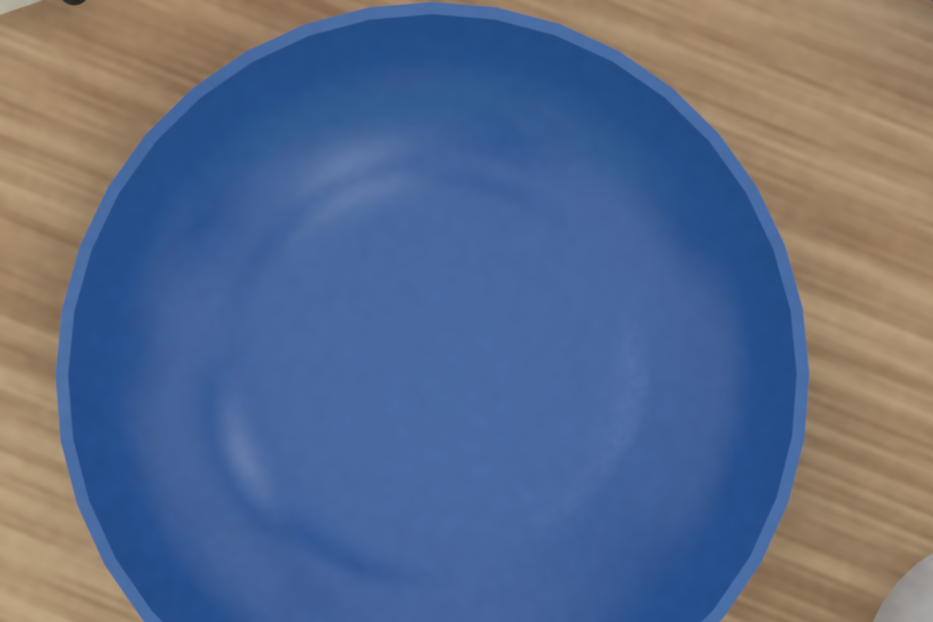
Looking at this photo, what's the depth of the bowl @ (432, 338)? Report lengths in mm. Tell me briefly.
Answer: The depth is 428 millimetres.
Where along the depth axis is pixel (789, 292), counting from the camera? Report lengths in mm. Tell me briefly.
Answer: Close to 394 millimetres.
How far is pixel (237, 202) from where the picture was taken? Report lengths in mm. Tell me briefly.
Answer: 419 millimetres or so.
How far is pixel (357, 440) from me, looking through this camera? Report lengths in mm. Tell me briefly.
Answer: It's 427 millimetres away.
What's the distance to pixel (517, 248) from the camera position? Report lengths in mm. Tell me briefly.
Answer: Roughly 430 millimetres.
Please tell me the depth of pixel (234, 333) as seen from the camera. Report lengths in mm. Tell me briefly.
Answer: Close to 425 millimetres.
Find the distance between pixel (522, 280) and the camera. Report lengths in mm. Tell me briefly.
Answer: Looks like 429 millimetres.
What's the z-distance of pixel (524, 165) from the camera? Report lengths in mm. Tell me briefly.
Answer: Depth: 425 millimetres.
